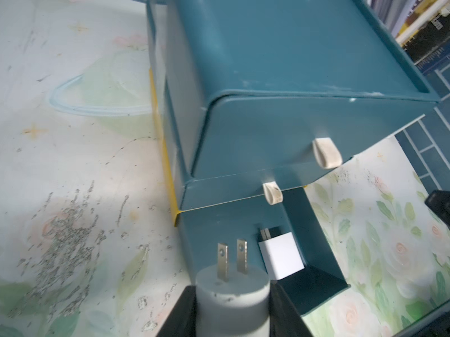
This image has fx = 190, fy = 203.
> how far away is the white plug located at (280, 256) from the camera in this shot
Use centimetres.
~26.2 cm
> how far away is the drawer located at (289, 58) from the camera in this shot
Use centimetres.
~9.9 cm
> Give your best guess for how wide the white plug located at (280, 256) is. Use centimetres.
~5.2 cm
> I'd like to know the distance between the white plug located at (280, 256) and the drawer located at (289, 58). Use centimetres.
~23.2 cm
